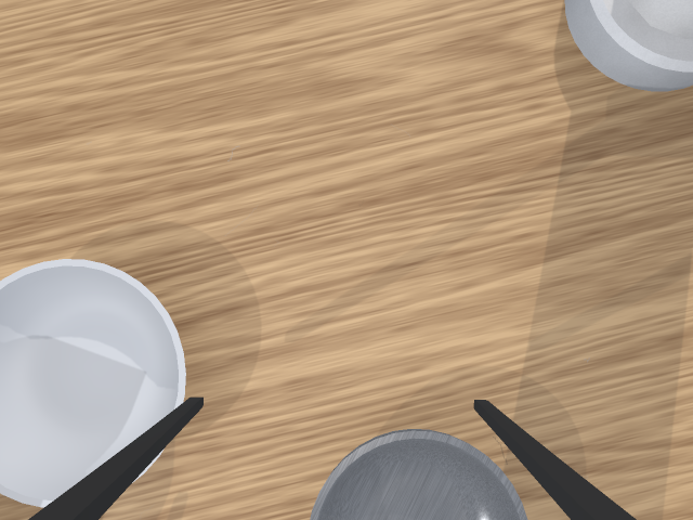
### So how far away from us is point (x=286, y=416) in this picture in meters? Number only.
0.176

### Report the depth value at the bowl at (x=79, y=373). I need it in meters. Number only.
0.174

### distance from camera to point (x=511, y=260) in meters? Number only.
0.181

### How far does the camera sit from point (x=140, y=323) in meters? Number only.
0.175

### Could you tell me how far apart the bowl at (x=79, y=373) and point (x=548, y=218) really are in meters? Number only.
0.233

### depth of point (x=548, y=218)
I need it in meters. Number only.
0.182

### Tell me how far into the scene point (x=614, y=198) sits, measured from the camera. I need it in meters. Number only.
0.183

